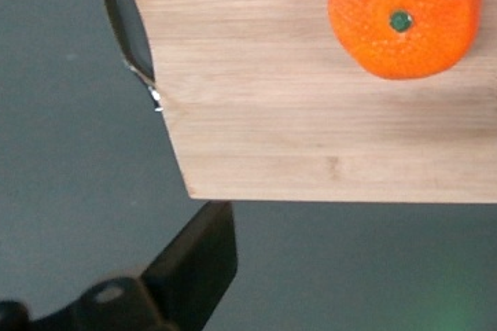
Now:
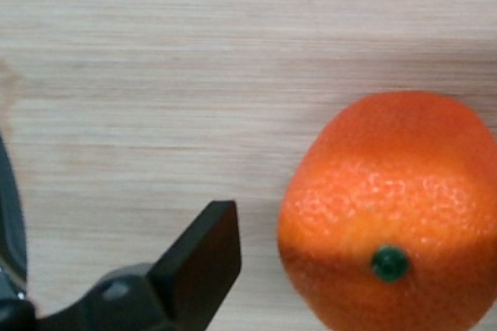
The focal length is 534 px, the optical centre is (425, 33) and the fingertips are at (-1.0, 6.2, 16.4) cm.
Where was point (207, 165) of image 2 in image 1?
out of view
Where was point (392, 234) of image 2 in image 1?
[400, 1]
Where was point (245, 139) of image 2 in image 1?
out of view
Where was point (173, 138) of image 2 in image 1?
out of view
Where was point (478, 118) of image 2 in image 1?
out of view
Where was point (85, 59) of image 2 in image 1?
out of view
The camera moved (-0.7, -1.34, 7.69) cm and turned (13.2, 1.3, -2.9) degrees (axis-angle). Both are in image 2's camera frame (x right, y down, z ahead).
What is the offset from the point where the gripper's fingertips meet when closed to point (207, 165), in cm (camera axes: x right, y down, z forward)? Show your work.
In image 1: out of view, so can't triangulate
Estimated depth ≈ 18.9 cm
Right of the camera = (x − centre x) × depth ÷ focal length = (207 − 425) × 18.9 ÷ 534 = -7.7 cm
Down from the camera = (y − centre y) × depth ÷ focal length = (165 − 33) × 18.9 ÷ 534 = 4.7 cm
Offset = (right, down, depth) − fingertips = (-7.7, 4.7, 18.9) − (-1.0, 6.2, 16.4) = (-6.7, -1.5, 2.5) cm
Between the fingers? no
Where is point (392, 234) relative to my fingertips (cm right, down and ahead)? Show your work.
In image 1: (400, 1)
Lens distortion: small
Without the rotation = (400, 1) rotated by (-13.2, -1.3, 2.9) degrees = (386, 123)
Parallax in y = 123 − 234 = -111 px
Pixels from centre = 123 − 33 = 90 px
Depth = (focal length × move down − pixels from centre × move ahead) ÷ parallax = (534 × (-1.34) − 90 × 7.69) ÷ (-111) = (-715.56 − 692.1) ÷ (-111) = -1407.66 ÷ (-111) = 12.7 cm
Right of the camera = (x − centre x) × depth ÷ focal length = (392 − 425) × 12.7 ÷ 534 = -0.8 cm
Down from the camera = (y − centre y) × depth ÷ focal length = (234 − 33) × 12.7 ÷ 534 = 4.8 cm
Offset = (right, down, depth) − fingertips = (-0.8, 4.8, 12.7) − (-1.0, 6.2, 16.4) = (0.2, -1.4, -3.7) cm
Between the fingers? maybe
